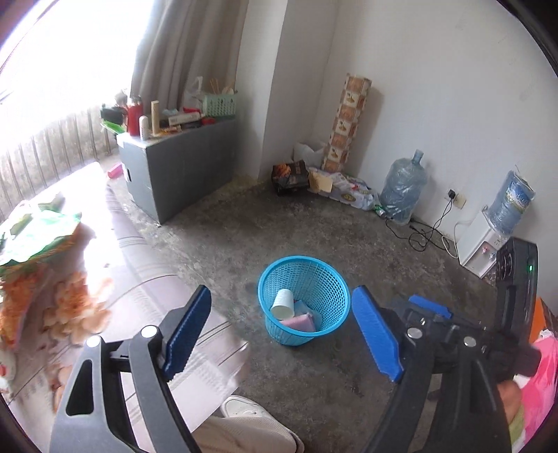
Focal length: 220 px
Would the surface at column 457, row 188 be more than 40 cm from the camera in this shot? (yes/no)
Yes
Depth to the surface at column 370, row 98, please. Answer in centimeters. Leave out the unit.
112
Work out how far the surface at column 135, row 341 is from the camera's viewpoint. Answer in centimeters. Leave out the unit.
6
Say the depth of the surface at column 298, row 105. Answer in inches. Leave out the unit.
46
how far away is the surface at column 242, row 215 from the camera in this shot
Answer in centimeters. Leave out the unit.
104
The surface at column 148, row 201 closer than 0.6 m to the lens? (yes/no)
No
